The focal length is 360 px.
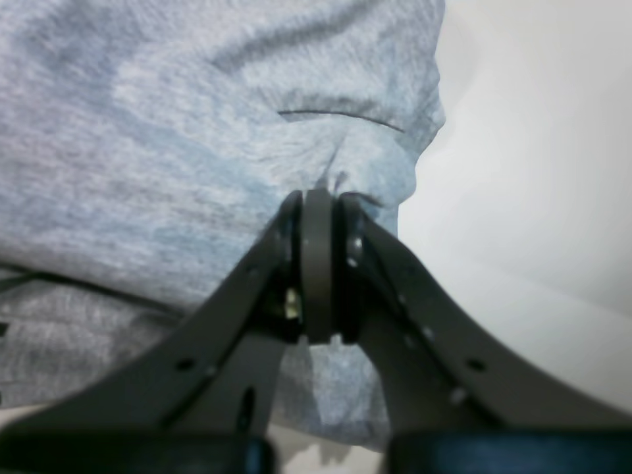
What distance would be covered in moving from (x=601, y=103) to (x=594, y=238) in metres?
0.101

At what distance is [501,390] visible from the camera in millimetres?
49

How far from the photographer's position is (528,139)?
228 millimetres

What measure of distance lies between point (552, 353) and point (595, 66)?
8.39 inches

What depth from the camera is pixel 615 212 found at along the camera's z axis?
0.847ft

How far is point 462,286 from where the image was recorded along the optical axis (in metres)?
0.219

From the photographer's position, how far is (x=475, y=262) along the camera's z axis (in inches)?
8.70

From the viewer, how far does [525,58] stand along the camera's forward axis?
224 mm

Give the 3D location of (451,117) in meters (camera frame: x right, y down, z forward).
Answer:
(0.081, -0.072, 0.209)

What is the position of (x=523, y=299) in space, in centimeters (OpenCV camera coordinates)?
(14.3, 4.3, 23.5)

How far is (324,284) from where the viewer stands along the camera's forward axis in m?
0.093

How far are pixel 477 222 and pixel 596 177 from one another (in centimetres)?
11.7

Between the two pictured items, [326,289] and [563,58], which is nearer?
[326,289]

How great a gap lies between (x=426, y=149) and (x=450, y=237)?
0.056 meters

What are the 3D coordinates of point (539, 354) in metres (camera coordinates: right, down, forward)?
(0.160, 0.084, 0.243)

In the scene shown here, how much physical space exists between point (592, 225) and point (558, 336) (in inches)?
3.42

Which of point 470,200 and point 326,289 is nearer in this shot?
point 326,289

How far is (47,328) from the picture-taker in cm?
15.1

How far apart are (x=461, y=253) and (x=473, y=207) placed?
1.17 inches

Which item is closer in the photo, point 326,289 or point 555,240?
point 326,289

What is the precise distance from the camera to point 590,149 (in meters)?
0.246
